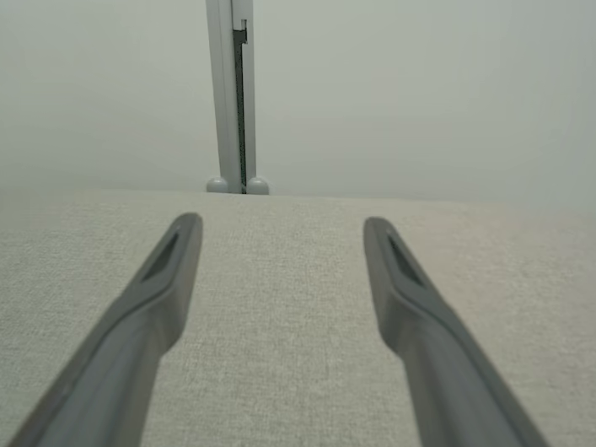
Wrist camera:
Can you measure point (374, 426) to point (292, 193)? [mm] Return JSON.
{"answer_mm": 558}
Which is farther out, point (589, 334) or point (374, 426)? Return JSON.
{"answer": "point (589, 334)"}
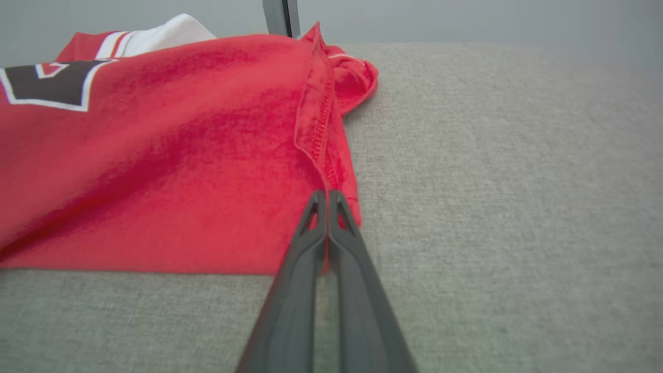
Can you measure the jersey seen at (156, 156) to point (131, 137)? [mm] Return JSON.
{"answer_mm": 14}
